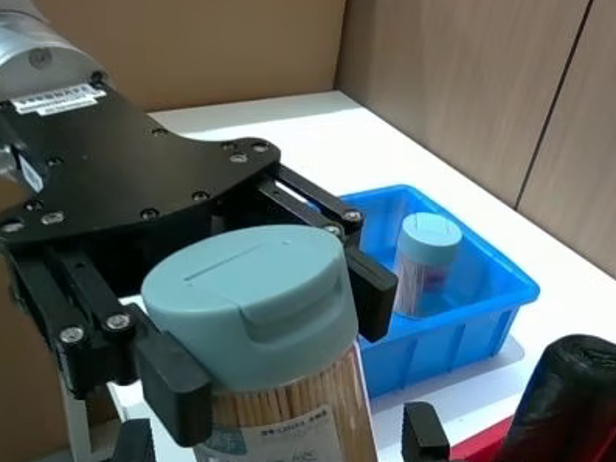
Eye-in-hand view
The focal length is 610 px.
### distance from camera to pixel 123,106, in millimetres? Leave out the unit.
213

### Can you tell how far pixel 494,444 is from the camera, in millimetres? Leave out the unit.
348

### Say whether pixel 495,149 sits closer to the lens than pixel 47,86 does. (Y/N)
N

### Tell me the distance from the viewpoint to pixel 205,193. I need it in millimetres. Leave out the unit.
172

